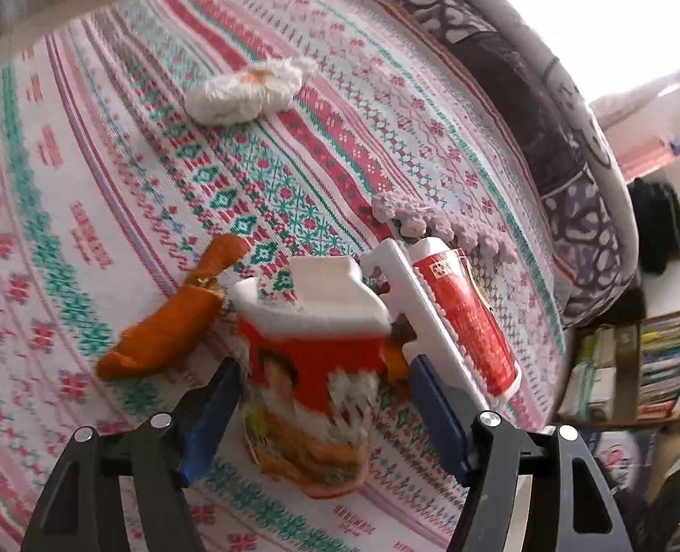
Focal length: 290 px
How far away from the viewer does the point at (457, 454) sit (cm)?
Roughly 6.5 cm.
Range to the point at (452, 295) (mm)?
Roughly 143 mm.
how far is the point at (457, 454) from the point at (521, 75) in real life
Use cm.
Roughly 48.8 cm.
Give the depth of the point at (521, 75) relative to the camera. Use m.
Roughly 0.298 m.
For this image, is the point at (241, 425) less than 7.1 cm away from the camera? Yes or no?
No.
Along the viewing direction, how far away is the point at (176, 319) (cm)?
Roughly 9.9 cm.
